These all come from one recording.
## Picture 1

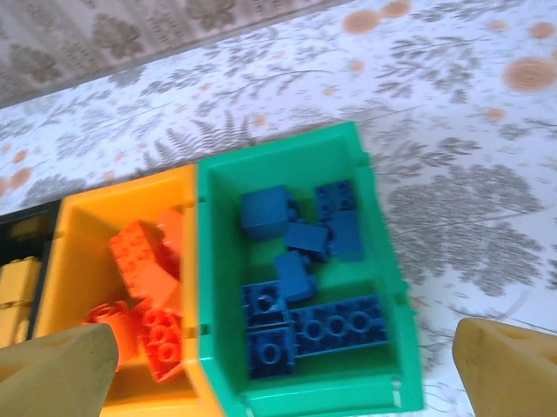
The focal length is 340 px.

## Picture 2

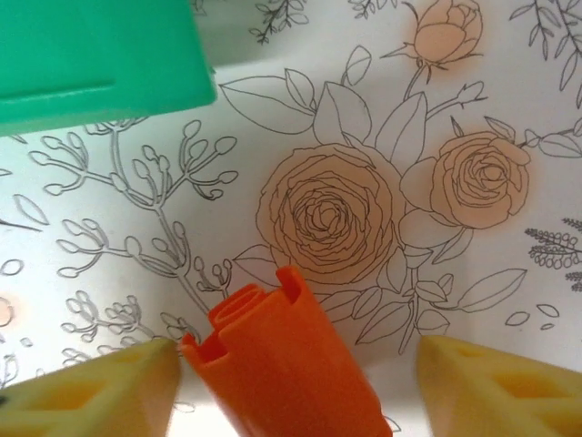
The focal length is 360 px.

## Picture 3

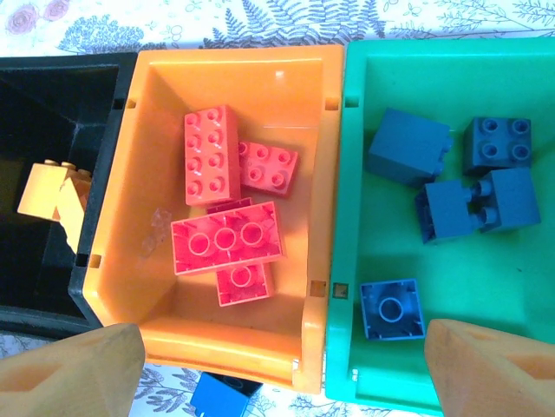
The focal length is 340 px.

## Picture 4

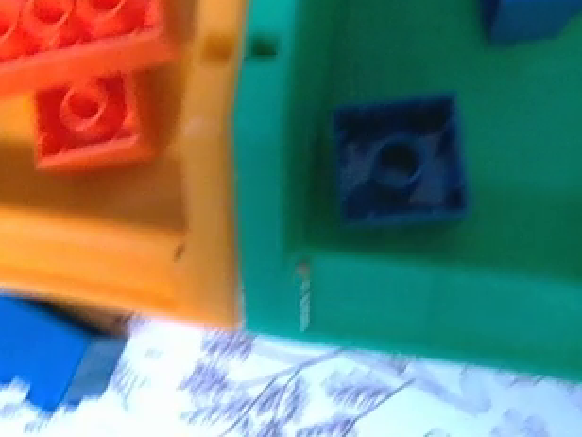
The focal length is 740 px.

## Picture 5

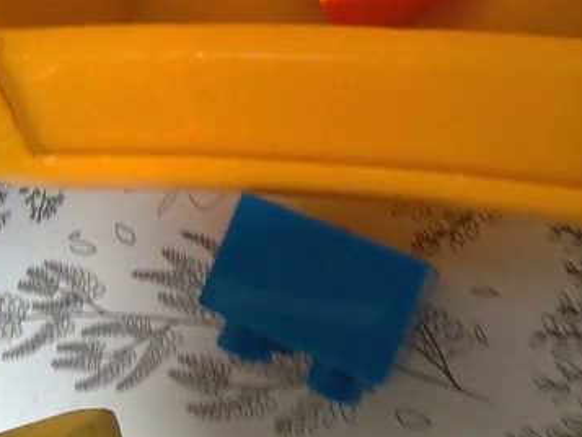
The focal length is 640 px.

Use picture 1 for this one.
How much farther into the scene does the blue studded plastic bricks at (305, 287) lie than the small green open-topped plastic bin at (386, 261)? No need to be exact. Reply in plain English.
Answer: From the viewpoint, the blue studded plastic bricks at (305, 287) are farther than the small green open-topped plastic bin at (386, 261) by approximately 5 centimeters.
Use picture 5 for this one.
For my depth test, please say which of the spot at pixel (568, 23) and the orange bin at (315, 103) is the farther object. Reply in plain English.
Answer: Between the spot at pixel (568, 23) and the orange bin at (315, 103), the more distant from the lens is the spot at pixel (568, 23).
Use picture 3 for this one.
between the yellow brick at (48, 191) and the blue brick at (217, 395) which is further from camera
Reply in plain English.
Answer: For the yellow brick at (48, 191) versus the blue brick at (217, 395), the deeper object is the yellow brick.
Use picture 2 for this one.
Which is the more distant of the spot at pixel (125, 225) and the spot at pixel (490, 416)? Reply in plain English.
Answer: In terms of distance to the camera, between the spot at pixel (125, 225) and the spot at pixel (490, 416) the larger belongs to the spot at pixel (125, 225).
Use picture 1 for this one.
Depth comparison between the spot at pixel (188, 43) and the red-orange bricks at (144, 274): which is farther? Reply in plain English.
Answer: Of the spot at pixel (188, 43) and the red-orange bricks at (144, 274), the one sitting further away is the spot at pixel (188, 43).
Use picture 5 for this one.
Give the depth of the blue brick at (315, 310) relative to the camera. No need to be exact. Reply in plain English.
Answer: The blue brick at (315, 310) has a depth from the camera of 10 centimeters.
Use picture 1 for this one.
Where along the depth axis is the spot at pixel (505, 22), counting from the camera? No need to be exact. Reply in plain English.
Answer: The image puts the spot at pixel (505, 22) at a depth of 33 centimeters.
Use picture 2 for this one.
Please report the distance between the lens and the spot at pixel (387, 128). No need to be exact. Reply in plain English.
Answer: From where the picture was taken, the spot at pixel (387, 128) is about 9 centimeters away.
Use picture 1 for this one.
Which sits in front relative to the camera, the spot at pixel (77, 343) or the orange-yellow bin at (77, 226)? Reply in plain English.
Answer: Between the spot at pixel (77, 343) and the orange-yellow bin at (77, 226), the lens is nearest to the spot at pixel (77, 343).
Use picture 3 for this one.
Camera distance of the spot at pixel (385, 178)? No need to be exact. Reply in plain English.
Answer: Measured from the camera, the spot at pixel (385, 178) is 23 centimeters away.
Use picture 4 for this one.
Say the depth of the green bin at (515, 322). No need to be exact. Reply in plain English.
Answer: The image puts the green bin at (515, 322) at a depth of 17 centimeters.
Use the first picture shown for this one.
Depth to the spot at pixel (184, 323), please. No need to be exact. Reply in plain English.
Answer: The spot at pixel (184, 323) has a depth from the camera of 20 centimeters.
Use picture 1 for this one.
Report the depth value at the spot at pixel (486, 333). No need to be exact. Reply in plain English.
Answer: The camera sees the spot at pixel (486, 333) at a depth of 8 centimeters.
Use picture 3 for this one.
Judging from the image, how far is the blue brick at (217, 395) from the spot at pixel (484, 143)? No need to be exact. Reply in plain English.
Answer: The estimated distance from the spot at pixel (484, 143) to the blue brick at (217, 395) is 21 centimeters.
